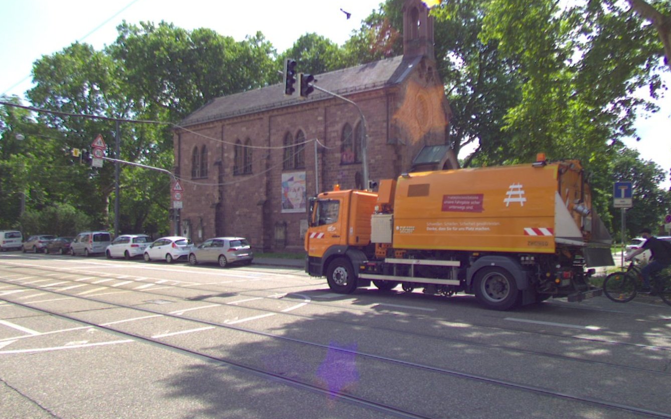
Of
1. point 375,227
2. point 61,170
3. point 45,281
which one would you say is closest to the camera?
point 375,227

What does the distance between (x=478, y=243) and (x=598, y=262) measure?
2417 millimetres

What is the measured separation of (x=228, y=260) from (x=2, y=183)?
54961 millimetres

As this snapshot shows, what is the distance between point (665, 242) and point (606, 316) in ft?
12.6

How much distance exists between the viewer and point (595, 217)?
9166 millimetres

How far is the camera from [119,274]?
17.1 metres

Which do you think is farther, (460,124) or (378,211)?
(460,124)

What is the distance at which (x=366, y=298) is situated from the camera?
10931 mm

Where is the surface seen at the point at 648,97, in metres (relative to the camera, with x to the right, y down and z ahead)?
(12.05, -4.19, 19.72)

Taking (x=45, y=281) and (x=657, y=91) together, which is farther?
(x=657, y=91)

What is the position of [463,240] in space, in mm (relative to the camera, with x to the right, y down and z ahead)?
(2774, 665, 10901)

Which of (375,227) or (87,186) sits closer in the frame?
(375,227)

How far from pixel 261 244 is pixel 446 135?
14.5m

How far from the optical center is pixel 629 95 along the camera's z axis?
19.3 meters

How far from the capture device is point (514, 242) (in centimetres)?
1003

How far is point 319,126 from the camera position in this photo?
31.1m

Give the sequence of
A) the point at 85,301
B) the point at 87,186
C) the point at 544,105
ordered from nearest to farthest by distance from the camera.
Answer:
the point at 85,301 → the point at 544,105 → the point at 87,186

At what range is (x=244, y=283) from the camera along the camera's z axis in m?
14.4

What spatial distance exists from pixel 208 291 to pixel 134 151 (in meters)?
48.6

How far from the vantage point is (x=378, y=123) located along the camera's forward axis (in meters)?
28.9

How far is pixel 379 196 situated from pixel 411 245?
1663 millimetres

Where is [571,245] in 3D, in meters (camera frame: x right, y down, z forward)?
(4.36, 0.65, 9.36)

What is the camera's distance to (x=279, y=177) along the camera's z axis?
3303 cm
